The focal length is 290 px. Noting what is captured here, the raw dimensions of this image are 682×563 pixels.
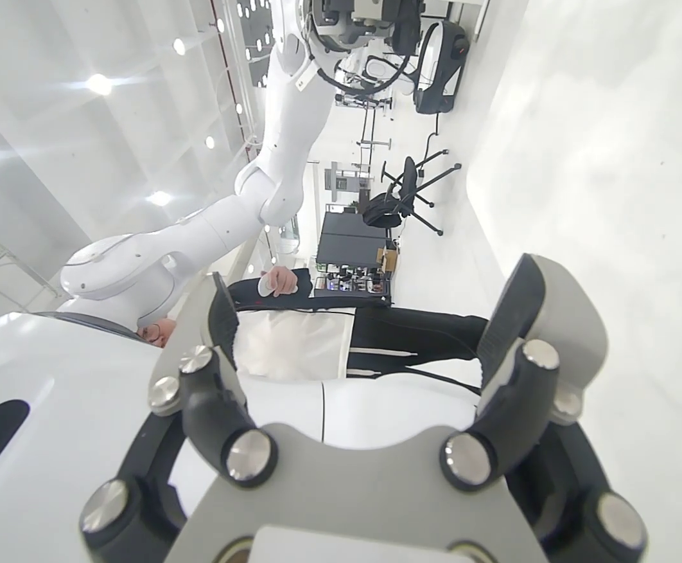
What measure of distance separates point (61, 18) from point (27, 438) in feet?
16.270

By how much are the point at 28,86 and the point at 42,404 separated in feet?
15.219

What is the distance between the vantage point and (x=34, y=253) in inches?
144.04

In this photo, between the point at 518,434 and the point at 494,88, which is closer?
the point at 518,434

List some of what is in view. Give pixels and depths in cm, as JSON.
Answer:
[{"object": "table", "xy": [630, 128], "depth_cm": 18.7}]

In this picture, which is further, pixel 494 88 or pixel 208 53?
pixel 208 53

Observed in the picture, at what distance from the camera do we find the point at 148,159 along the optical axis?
406.1 cm

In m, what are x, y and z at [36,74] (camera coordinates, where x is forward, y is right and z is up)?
(3.077, -3.226, 2.221)

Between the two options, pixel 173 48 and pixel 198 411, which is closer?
pixel 198 411

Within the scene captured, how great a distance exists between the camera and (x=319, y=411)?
1.153ft

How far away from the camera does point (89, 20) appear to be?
3.246m

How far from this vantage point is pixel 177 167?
4.489m

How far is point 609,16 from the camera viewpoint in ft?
0.665

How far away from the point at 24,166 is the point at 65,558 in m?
4.591

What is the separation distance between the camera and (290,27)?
30.0 cm

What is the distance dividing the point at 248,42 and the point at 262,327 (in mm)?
5478

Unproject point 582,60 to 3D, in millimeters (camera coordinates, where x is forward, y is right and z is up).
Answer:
(232, 226, 207)

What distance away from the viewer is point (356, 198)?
5068mm
